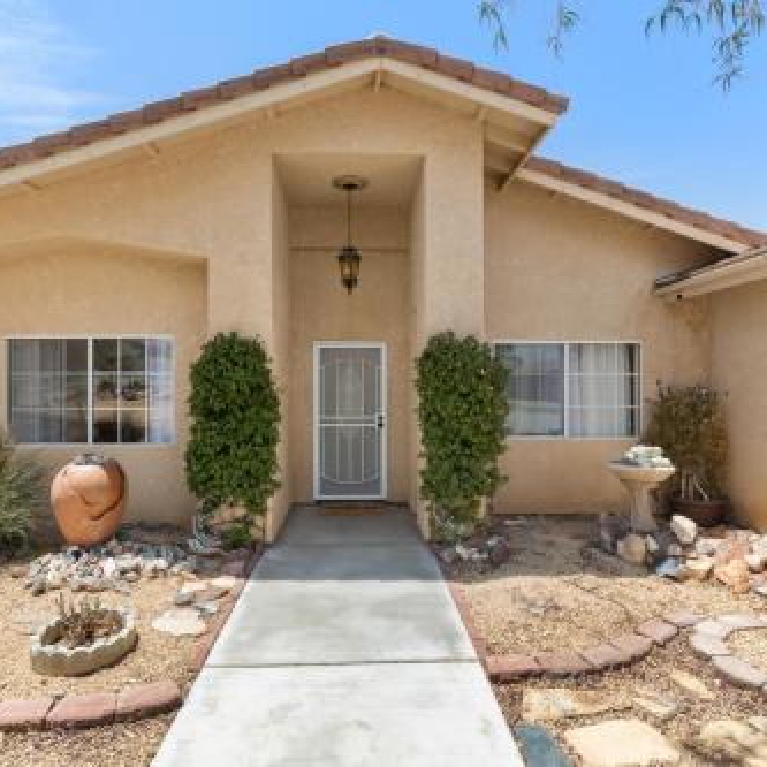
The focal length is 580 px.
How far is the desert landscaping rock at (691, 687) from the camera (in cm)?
466.0
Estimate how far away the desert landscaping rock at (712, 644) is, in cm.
519.1
